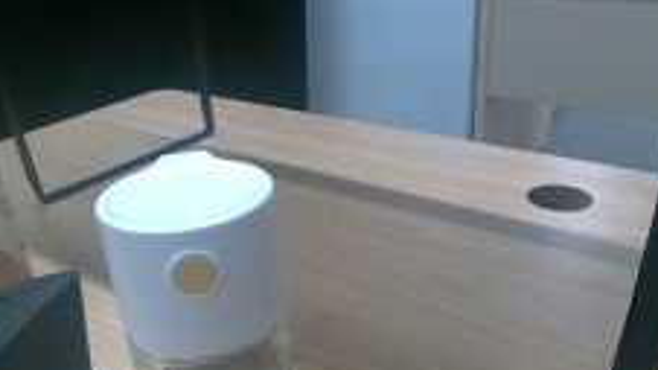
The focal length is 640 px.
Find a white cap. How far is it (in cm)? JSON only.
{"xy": [199, 339], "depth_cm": 27.5}
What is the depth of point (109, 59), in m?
1.371
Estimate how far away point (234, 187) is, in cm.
27.7
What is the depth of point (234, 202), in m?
0.268
